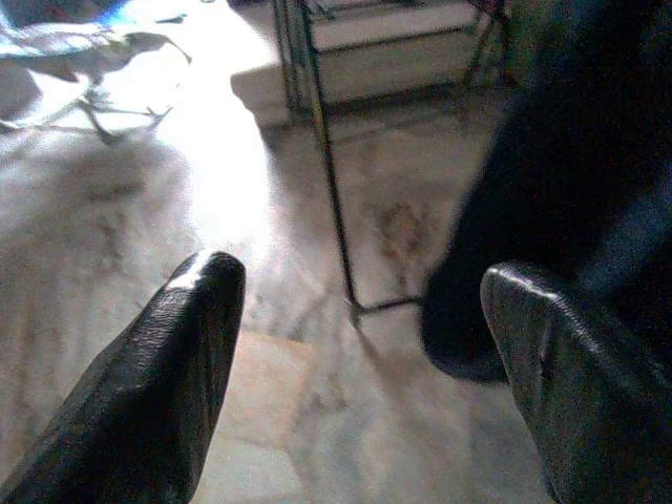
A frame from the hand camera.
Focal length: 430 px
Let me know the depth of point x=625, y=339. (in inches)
About 2.5 inches

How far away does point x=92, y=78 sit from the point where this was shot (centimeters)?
About 121.6 centimeters

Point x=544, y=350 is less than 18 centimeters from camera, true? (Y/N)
Y

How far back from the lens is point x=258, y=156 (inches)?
About 45.9 inches

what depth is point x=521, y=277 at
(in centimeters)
About 8.6 centimeters

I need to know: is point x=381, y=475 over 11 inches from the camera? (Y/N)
Y

